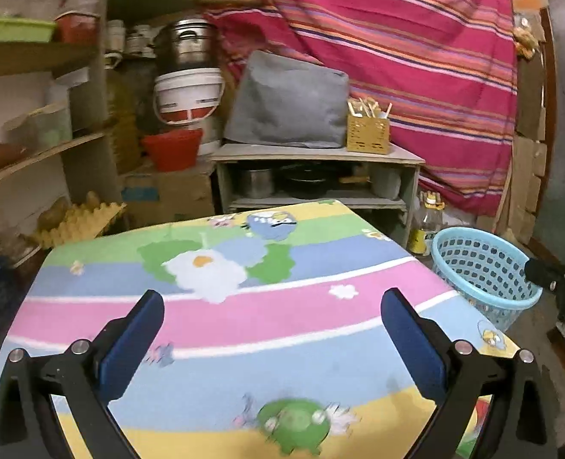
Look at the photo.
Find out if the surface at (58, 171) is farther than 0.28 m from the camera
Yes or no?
Yes
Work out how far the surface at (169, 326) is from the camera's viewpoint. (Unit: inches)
12.0 in
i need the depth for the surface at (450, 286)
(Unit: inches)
13.7 in
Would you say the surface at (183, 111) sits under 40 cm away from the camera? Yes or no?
No
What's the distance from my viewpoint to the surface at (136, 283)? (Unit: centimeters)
37.6 cm
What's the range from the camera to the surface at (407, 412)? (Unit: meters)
0.194 m
